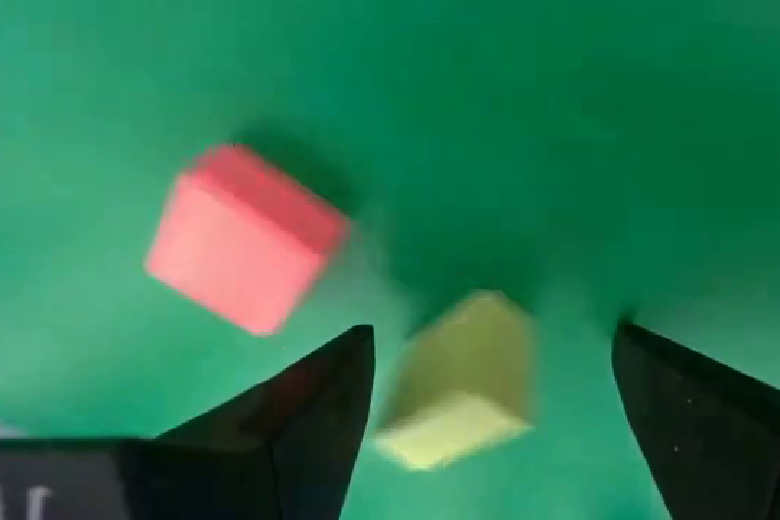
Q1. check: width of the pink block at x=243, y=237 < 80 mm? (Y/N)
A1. Y

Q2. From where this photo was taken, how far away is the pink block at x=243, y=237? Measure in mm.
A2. Close to 94 mm.

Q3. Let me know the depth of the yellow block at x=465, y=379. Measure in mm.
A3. Roughly 88 mm.

